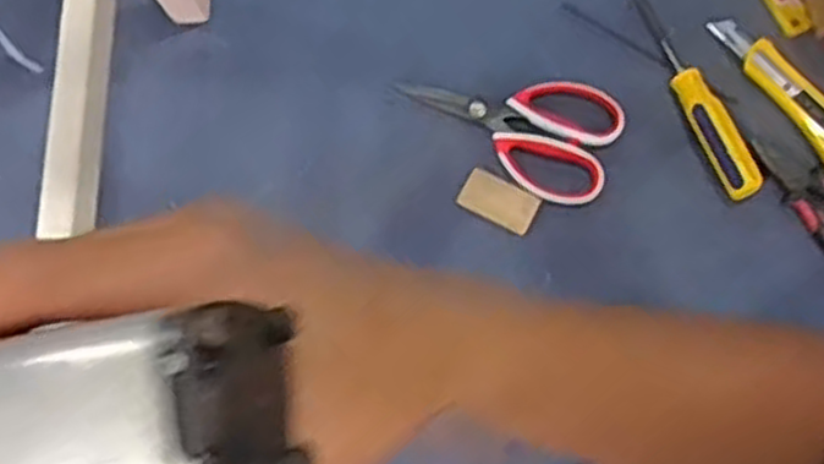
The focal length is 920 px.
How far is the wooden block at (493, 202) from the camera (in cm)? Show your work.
Edge pixels: (463, 184), (535, 220)
Physical size across the line of sight ≈ 6.4 cm
Apparent size = √((535 - 463)² + (220 - 184)²) = 80 px
Distance = focal length × physical size / apparent size = 920 × 6.4 / 80 = 73.6 cm
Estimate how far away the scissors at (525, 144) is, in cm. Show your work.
Edge pixels: (409, 100), (618, 101)
Physical size across the line of sight ≈ 17.1 cm
Apparent size = √((618 - 409)² + (101 - 100)²) = 209 px
Distance = focal length × physical size / apparent size = 920 × 17.1 / 209 = 75.3 cm
